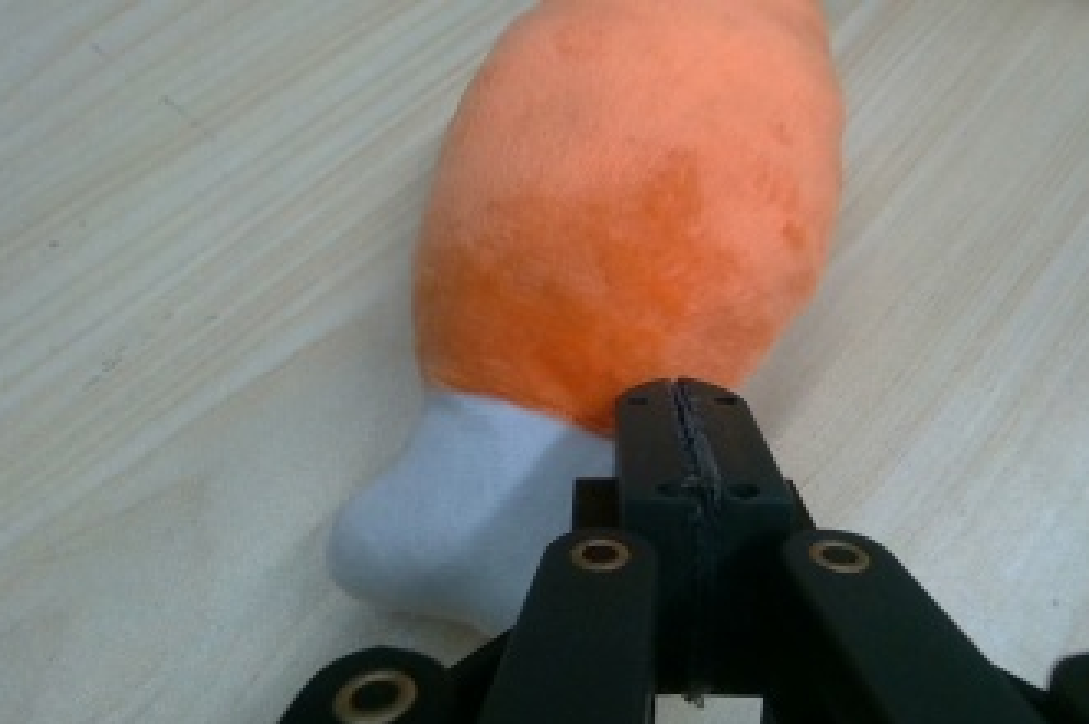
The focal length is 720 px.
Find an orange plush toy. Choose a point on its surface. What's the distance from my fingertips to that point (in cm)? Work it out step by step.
Where the fingertips would meet: at (673, 442), depth ~ 11.4 cm
Orange plush toy: at (633, 205), depth ~ 11.1 cm
Forward = object depth - fingertip depth = 11.1 - 11.4 = -0.3 cm
Right of the fingertips ~ -0.6 cm
Down from the fingertips ~ -3.7 cm
Straight-line distance = sqrt(forward**2 + right**2 + down**2) = sqrt((-0.3)**2 + (-0.6)**2 + (-3.7)**2) = 3.8 cm
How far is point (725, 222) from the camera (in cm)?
11.5
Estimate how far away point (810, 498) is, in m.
0.146
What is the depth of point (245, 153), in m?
0.168
